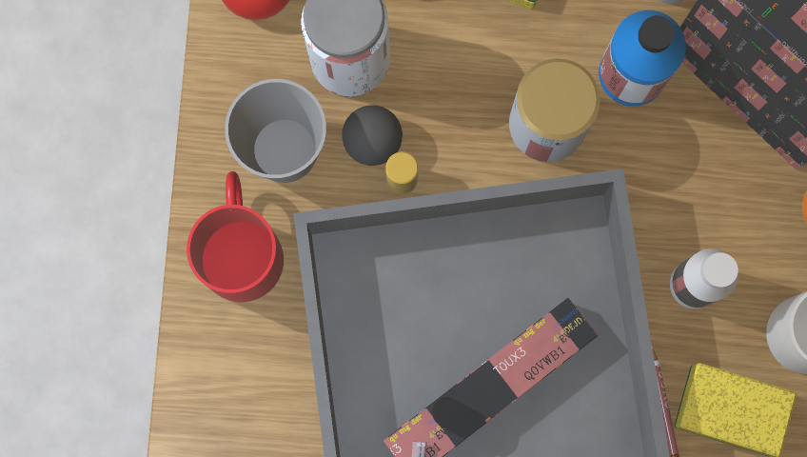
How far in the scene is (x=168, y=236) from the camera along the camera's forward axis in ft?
4.626

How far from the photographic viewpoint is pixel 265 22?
1.439 metres

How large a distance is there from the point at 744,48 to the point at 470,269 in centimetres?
32.5

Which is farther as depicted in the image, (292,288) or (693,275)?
(292,288)

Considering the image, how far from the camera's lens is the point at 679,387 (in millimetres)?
1387

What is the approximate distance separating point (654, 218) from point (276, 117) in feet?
1.217

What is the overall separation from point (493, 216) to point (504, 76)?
0.450ft

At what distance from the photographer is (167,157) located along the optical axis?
87.35 inches

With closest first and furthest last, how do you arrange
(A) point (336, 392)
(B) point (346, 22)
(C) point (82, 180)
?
(B) point (346, 22) < (A) point (336, 392) < (C) point (82, 180)

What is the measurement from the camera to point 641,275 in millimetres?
1403

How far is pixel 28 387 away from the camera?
2.170 m

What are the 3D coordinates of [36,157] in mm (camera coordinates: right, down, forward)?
(-547, -106, 2219)

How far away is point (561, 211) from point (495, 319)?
120 mm

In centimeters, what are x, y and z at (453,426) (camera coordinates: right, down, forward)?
(4.4, 17.6, 132.4)

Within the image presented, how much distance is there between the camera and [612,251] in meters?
1.402

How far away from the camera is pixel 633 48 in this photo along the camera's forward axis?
1.312 m

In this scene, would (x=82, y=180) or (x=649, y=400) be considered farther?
(x=82, y=180)
